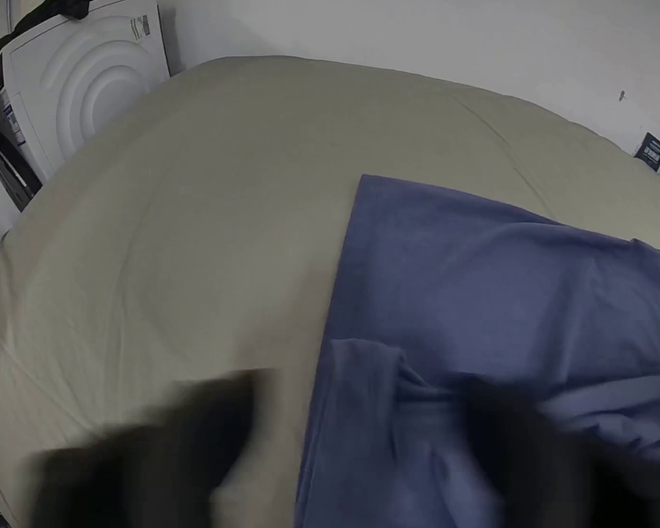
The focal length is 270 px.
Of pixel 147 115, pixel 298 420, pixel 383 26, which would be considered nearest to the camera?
pixel 298 420

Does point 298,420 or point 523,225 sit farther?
point 523,225

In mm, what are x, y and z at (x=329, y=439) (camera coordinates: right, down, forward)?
(-3, 98, 130)

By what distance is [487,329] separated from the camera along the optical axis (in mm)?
164

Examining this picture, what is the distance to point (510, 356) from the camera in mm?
151

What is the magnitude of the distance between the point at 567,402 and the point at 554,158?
1.347 feet

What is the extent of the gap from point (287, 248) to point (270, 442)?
0.452 ft

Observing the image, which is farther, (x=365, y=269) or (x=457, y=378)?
(x=365, y=269)

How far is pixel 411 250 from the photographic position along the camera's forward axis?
0.21m

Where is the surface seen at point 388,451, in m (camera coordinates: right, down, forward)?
(0.030, 0.105, 0.124)

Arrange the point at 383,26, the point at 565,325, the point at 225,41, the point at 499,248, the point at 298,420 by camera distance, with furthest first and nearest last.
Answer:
the point at 225,41 > the point at 383,26 > the point at 499,248 > the point at 565,325 > the point at 298,420

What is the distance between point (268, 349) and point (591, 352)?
0.25m

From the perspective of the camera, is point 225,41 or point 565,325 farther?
point 225,41

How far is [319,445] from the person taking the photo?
0.13m

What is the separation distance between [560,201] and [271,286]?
353mm

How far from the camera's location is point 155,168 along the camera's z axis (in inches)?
11.25

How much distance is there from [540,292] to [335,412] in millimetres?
188

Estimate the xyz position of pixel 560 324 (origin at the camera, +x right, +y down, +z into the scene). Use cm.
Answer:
(18.5, 5.1, 16.0)

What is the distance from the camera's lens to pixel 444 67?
609mm

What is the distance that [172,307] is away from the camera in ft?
0.59

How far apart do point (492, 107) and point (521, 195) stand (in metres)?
0.35

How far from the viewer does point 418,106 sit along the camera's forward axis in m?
0.40

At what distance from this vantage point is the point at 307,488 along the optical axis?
11.4cm
